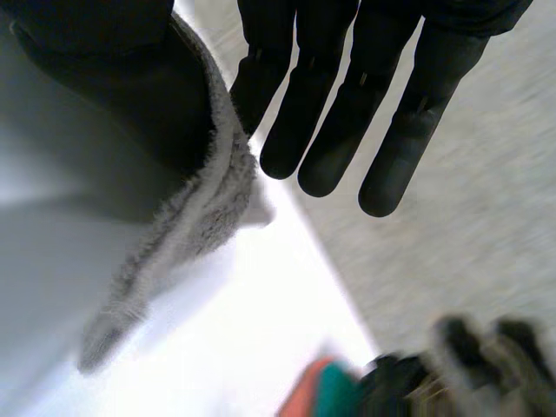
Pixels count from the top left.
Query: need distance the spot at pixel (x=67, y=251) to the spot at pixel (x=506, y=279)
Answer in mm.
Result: Between the spot at pixel (x=67, y=251) and the spot at pixel (x=506, y=279), the distance is 575 millimeters.
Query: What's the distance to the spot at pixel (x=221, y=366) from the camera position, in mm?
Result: From the viewpoint of this photo, the spot at pixel (x=221, y=366) is 247 millimeters away.
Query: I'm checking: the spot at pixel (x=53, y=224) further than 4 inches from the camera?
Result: Yes
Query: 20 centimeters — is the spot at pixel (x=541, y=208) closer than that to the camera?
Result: No
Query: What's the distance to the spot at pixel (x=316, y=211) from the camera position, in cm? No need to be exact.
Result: The depth of the spot at pixel (x=316, y=211) is 59 centimeters.
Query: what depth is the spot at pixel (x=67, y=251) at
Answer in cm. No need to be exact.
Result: From where the picture was taken, the spot at pixel (x=67, y=251) is about 19 centimeters away.
